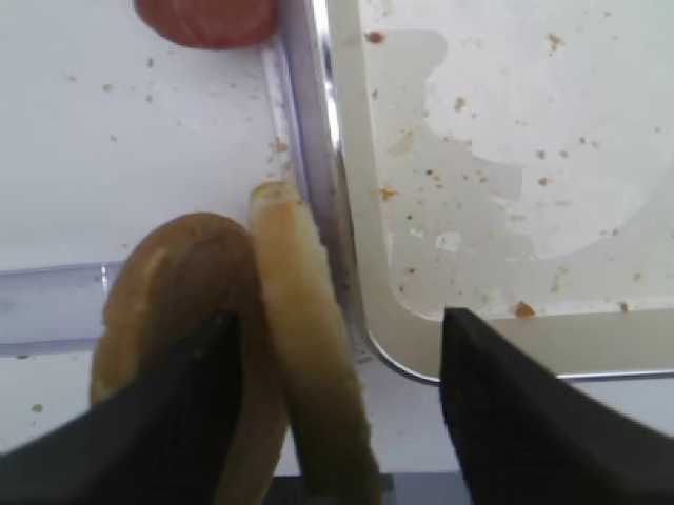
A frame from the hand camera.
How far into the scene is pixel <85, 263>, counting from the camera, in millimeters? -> 192
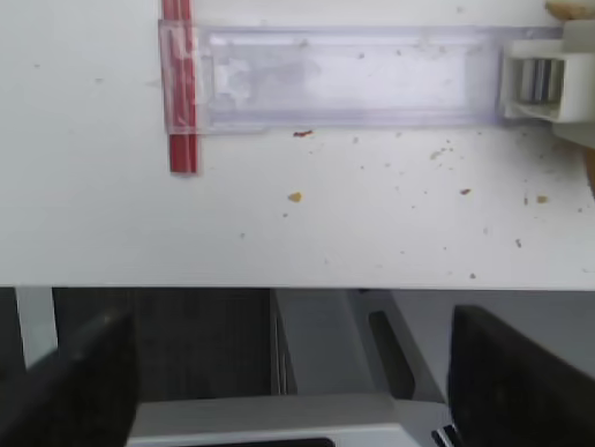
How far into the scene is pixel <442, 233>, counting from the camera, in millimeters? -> 227
